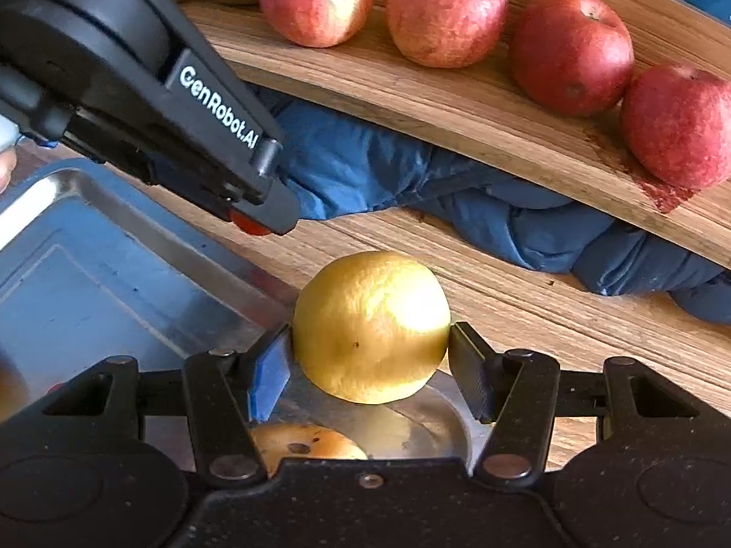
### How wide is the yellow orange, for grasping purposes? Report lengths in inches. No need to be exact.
2 inches

